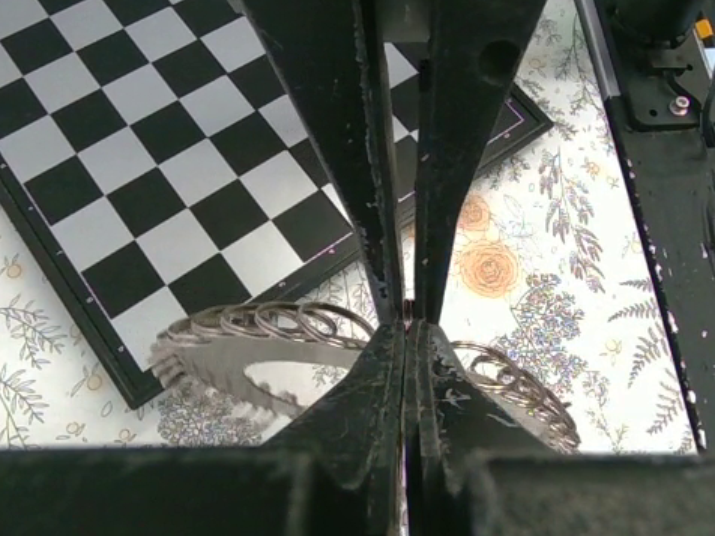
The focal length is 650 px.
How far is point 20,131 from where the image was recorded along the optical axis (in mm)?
421

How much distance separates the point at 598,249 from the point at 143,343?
11.33 inches

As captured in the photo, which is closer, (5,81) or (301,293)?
(301,293)

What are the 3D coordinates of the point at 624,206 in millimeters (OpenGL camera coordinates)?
(185, 43, -430)

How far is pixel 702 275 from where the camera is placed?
41.0 cm

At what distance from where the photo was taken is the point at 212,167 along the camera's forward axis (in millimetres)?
413

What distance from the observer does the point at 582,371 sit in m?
0.39

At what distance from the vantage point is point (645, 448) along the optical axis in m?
0.37

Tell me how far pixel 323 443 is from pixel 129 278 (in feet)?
1.08

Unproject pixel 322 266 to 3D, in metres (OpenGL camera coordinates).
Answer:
(-0.020, 0.001, -0.390)

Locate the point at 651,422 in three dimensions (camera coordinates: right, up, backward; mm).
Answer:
(178, -94, -376)

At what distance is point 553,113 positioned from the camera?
0.46 metres

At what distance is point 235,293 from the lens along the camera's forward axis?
1.256 feet

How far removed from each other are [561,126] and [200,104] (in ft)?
0.82

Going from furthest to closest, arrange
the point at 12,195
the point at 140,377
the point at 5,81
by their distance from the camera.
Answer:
the point at 5,81, the point at 12,195, the point at 140,377

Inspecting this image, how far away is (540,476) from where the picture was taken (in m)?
0.03

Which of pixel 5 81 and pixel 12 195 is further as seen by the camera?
pixel 5 81

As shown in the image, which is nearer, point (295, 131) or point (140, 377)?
point (140, 377)

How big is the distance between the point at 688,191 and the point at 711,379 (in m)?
0.13

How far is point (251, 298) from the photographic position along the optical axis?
0.38 meters

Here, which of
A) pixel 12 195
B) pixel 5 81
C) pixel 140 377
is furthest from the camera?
pixel 5 81

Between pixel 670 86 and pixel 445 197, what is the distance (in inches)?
16.21

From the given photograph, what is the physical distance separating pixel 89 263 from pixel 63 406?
81 mm
